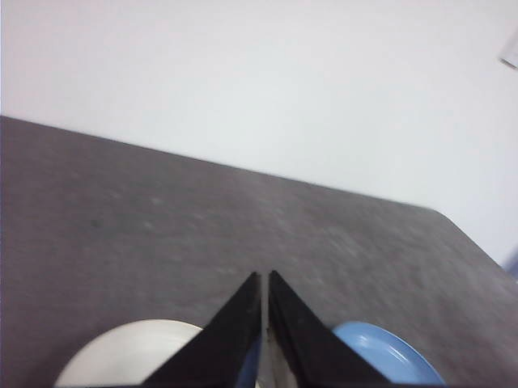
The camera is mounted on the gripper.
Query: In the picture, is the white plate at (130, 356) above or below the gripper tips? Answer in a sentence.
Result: The white plate at (130, 356) appears below the gripper tips in the picture.
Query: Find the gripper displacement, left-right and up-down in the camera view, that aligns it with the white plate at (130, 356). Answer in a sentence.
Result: Centering the claw on the white plate at (130, 356) means moving it 5.7 inches left and 9.0 inches down.
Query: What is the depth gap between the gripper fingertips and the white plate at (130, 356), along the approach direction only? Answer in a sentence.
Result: Only counting the approach direction, the white plate at (130, 356) is forward of the fingertip plane by 8.0 inches.
